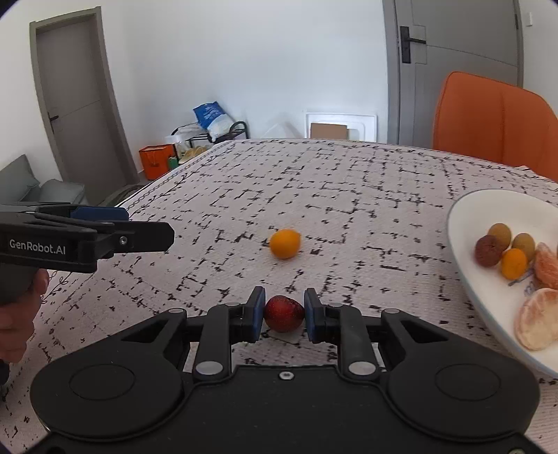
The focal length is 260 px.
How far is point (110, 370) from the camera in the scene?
4.6 cm

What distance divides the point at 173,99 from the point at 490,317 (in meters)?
2.406

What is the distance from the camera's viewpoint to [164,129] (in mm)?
2118

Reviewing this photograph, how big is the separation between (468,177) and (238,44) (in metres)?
1.785

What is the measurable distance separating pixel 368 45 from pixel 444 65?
1.508 ft

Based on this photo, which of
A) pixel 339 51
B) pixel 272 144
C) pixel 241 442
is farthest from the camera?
pixel 339 51

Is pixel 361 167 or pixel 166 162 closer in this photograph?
pixel 361 167

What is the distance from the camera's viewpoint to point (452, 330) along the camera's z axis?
0.435 ft

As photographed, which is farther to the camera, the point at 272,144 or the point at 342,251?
the point at 272,144

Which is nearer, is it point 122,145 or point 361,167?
point 361,167

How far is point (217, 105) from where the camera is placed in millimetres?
1770

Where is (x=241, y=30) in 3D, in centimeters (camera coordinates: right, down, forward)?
(-30.8, -136.2, 137.8)

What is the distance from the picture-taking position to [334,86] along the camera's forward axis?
142.5cm

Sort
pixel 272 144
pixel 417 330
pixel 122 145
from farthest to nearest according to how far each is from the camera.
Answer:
pixel 122 145 > pixel 272 144 > pixel 417 330

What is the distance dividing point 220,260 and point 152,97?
2.446 meters

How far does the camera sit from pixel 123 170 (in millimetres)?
2286

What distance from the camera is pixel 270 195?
291mm

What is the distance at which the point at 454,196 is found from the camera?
25.3 cm

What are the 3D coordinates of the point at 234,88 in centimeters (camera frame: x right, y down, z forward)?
(-38.0, -103.6, 167.4)

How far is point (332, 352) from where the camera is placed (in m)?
0.139

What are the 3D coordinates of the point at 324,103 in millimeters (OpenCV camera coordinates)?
(244, -810, 1516)

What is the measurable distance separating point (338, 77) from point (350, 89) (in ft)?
0.343

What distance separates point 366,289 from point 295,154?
0.919ft
